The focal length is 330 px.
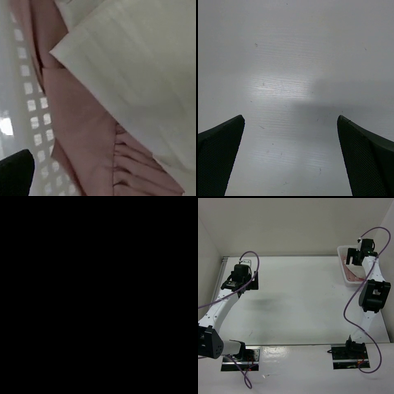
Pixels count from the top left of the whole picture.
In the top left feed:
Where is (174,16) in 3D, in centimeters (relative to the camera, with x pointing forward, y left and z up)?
(19.5, -4.6, 4.9)

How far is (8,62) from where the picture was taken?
18.8cm

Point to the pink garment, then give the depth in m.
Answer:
(87, 144), 0.212 m

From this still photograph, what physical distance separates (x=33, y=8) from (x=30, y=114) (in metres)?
0.060

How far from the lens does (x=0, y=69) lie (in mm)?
188

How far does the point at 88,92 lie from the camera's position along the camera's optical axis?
0.206 m

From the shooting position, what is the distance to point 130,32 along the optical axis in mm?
207

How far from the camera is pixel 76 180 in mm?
218

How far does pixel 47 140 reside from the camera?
0.201 meters

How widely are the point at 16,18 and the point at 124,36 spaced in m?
0.064

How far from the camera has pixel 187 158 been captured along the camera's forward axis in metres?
0.198

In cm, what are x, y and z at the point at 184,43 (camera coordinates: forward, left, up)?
(19.6, -5.2, 3.3)

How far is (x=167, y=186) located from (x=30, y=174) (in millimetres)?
103

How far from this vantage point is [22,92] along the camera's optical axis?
19.2 cm

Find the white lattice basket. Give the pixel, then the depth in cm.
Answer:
(25,110), 19.2 cm
